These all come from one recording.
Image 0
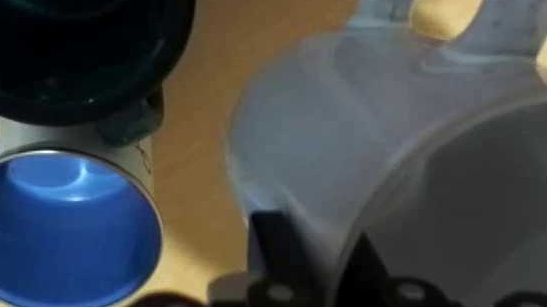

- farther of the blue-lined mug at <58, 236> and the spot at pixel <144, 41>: The blue-lined mug at <58, 236>.
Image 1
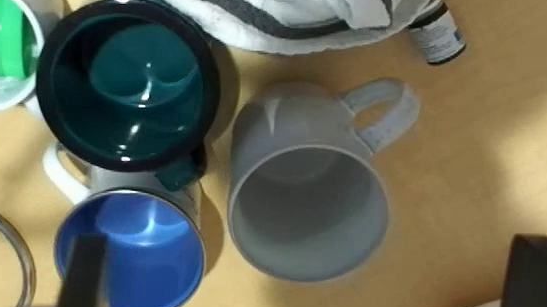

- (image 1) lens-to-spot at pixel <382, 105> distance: 49 centimeters.
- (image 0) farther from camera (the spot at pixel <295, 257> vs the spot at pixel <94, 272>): The spot at pixel <94, 272>.
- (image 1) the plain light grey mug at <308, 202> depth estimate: 50 centimeters.
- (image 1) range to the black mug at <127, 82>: 47 centimeters.
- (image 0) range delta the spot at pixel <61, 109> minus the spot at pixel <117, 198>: -13 centimeters.
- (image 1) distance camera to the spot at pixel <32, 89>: 40 centimeters.
